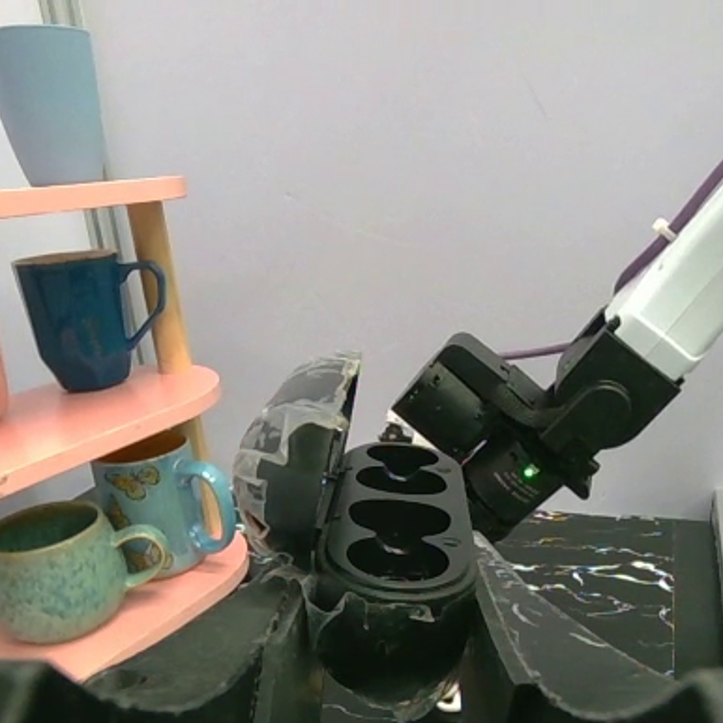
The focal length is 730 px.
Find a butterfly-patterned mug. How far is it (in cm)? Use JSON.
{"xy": [145, 478], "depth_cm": 60.7}
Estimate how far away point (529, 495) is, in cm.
46.8
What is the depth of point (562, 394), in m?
0.438
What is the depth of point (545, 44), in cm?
68.2
